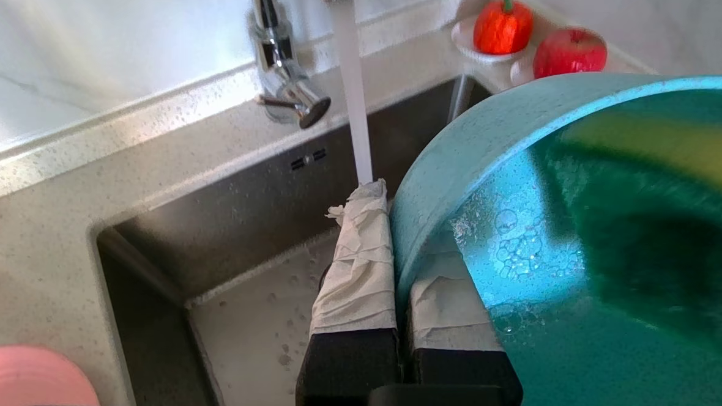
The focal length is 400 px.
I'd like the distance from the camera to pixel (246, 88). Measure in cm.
49.8 cm
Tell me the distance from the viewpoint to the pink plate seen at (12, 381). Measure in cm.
30.0 cm
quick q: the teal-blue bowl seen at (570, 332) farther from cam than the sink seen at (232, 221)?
no
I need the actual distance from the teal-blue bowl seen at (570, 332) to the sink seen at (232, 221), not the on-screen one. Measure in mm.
438 mm
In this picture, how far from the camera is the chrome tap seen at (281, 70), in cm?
42.0 cm
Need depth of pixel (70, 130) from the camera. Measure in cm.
41.9 cm
